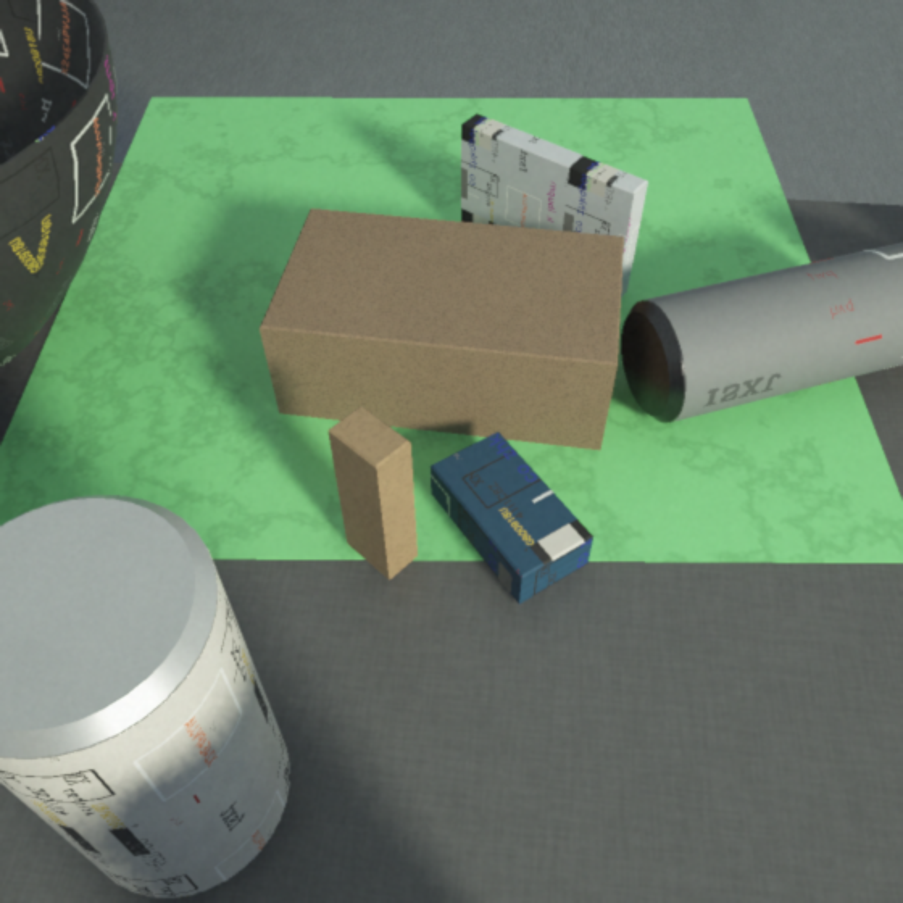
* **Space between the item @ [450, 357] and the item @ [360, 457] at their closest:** 50 mm
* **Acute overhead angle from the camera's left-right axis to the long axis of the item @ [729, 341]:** 17 deg
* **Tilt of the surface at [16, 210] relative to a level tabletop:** 79 deg
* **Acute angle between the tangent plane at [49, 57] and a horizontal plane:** 69 deg
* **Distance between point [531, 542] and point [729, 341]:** 116 mm
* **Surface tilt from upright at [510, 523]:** 90 deg
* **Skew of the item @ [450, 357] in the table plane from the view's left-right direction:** 9 deg
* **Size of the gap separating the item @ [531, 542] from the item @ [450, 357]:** 12 mm
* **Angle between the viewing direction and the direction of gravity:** 39 deg
